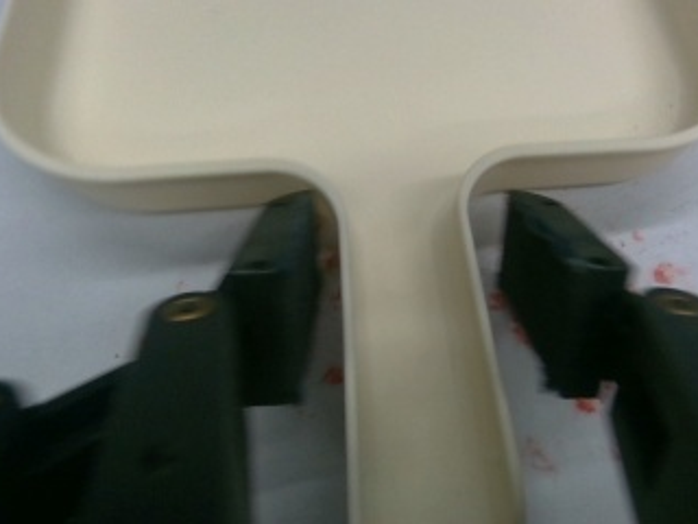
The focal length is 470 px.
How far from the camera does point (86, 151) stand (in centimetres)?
10.9

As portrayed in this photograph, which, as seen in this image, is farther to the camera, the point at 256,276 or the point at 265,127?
the point at 265,127

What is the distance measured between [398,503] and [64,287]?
0.08 metres

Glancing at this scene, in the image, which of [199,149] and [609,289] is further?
[199,149]

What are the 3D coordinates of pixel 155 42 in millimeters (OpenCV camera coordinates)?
(-48, -55, 122)

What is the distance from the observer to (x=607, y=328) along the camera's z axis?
6.5 cm

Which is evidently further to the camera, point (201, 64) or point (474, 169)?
point (201, 64)

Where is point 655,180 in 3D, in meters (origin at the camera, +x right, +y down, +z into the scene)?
(0.076, -0.020, 0.112)

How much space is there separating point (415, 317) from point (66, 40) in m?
0.10

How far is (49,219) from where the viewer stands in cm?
11.4

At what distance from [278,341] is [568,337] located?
1.63 inches

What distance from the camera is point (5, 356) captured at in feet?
0.34

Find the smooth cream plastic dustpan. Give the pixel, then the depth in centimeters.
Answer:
[382,99], 11.3 centimeters

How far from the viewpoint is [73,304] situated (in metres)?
0.11

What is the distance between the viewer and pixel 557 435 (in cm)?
9.1

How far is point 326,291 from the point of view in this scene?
9.5 centimetres

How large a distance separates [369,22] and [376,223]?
6.0 cm

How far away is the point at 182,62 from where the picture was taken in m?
0.12
